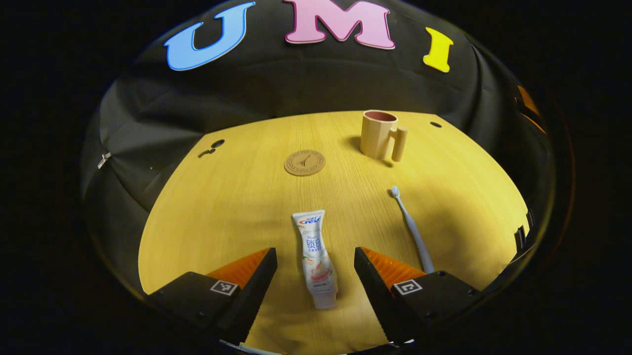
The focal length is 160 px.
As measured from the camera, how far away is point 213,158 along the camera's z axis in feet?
1.264

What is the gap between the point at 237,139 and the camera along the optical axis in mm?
446

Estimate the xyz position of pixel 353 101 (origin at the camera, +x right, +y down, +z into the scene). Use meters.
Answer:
(0.138, -0.342, 0.502)

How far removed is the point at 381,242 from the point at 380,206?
0.070m

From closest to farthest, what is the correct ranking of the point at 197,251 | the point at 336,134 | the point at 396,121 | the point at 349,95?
the point at 197,251, the point at 396,121, the point at 336,134, the point at 349,95

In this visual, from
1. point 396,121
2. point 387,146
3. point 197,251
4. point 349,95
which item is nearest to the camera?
point 197,251

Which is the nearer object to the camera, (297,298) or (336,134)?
(297,298)

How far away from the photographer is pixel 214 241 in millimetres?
207

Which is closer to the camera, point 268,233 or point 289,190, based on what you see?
point 268,233

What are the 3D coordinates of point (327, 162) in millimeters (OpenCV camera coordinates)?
(25, -48, 329)

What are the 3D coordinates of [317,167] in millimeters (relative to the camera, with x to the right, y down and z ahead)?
(4, -36, 318)

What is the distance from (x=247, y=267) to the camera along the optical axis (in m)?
0.101

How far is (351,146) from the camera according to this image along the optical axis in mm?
367

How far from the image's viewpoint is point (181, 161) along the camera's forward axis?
398 millimetres

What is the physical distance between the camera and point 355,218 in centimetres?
23.1

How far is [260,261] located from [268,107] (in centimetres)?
55.0

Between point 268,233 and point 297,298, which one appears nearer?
point 297,298

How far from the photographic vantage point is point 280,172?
31.6 centimetres

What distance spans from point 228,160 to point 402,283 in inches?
16.99

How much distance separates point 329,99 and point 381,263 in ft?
1.851

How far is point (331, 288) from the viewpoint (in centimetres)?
14.3

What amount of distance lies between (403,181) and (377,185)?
2.29 inches

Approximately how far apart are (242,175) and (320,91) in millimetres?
403
